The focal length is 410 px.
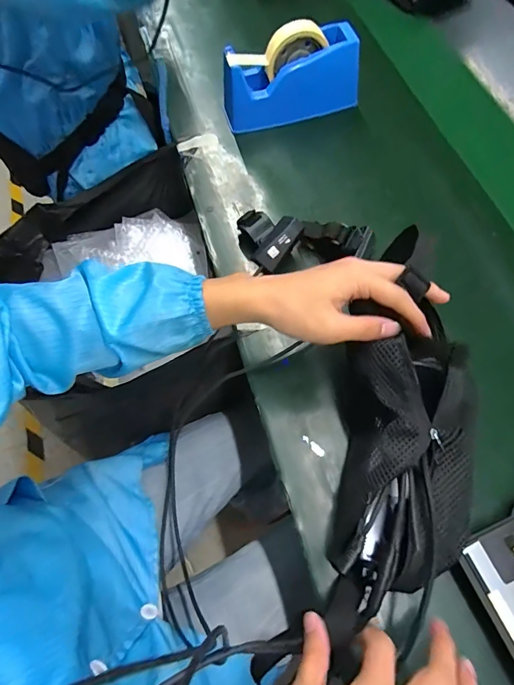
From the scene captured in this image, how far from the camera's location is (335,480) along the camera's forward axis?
41.3cm

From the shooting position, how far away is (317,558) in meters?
0.383

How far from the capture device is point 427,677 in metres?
0.284

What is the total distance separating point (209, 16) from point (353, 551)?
0.896m

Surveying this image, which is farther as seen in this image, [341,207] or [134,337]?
[341,207]

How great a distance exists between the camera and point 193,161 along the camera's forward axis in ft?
1.997

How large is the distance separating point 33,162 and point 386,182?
64.5 centimetres

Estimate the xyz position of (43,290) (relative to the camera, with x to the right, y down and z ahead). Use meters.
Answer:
(-0.183, -0.044, 0.349)

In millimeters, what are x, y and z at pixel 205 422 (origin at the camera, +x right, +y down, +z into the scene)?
(-79, 125, 634)

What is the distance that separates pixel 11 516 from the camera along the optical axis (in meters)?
0.449

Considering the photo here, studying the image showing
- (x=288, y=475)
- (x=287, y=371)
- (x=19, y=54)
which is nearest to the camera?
(x=288, y=475)

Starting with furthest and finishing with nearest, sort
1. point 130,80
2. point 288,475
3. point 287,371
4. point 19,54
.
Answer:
point 130,80 → point 19,54 → point 287,371 → point 288,475

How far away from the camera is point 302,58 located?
571 mm

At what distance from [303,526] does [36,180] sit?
80.6 centimetres

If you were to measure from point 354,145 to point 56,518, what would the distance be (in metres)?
0.649

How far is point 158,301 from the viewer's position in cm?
33.8

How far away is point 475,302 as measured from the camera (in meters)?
0.520

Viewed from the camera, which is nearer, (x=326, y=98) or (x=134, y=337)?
(x=134, y=337)

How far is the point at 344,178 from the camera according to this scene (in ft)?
1.948

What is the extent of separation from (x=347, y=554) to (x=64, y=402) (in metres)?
0.483

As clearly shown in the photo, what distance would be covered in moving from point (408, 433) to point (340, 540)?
0.109 meters

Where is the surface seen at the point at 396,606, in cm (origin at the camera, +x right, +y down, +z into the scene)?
(13.3, 25.2, 38.9)

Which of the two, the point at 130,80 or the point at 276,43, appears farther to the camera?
the point at 130,80
